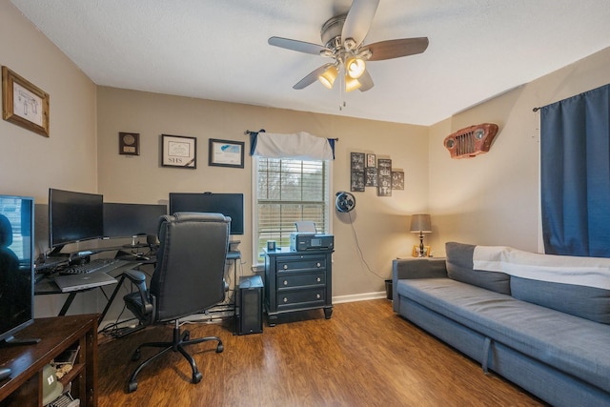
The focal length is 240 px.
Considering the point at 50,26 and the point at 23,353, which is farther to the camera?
the point at 50,26

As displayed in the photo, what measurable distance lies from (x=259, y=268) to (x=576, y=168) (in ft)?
10.7

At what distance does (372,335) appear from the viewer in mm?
2432

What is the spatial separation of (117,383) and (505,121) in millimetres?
4331

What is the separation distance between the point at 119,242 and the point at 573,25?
4.39 m

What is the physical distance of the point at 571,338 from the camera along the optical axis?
1.46m

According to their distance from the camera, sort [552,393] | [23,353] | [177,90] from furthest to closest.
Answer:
[177,90] → [552,393] → [23,353]

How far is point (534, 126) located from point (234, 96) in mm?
3199

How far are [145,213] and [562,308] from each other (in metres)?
3.73

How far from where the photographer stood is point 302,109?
3.14 m

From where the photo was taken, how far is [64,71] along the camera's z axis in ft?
6.59

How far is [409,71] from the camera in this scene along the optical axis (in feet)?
7.36

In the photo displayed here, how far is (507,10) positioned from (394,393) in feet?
8.77

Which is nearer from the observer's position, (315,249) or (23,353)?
(23,353)

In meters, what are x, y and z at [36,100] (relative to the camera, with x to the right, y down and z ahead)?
(-1.92, -0.74, 1.70)

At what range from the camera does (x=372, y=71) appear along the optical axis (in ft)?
7.41

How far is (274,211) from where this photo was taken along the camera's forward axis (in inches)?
124

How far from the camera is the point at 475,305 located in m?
2.01

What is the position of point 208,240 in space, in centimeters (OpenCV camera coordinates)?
(-71, 27, 175)

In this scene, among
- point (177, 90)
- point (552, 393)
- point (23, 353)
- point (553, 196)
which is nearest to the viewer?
point (23, 353)

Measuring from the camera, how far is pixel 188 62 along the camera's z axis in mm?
2117

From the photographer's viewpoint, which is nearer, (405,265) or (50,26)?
(50,26)

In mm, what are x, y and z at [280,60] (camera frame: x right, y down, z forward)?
(-213, -1256, 2090)
